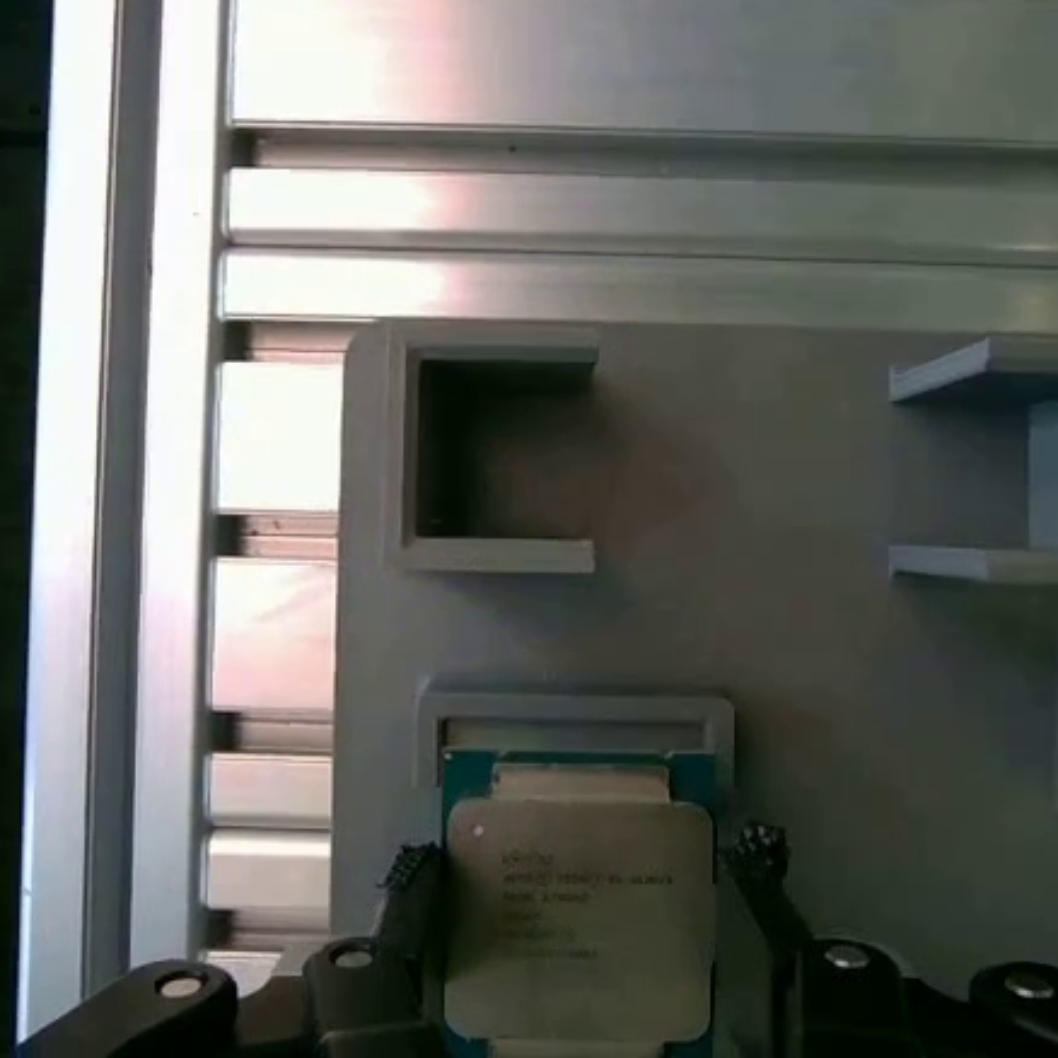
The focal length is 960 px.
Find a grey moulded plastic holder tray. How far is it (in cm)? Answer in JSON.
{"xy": [1039, 448], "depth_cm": 18.2}
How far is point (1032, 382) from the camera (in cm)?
16.0
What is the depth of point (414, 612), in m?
0.19
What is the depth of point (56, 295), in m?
0.20
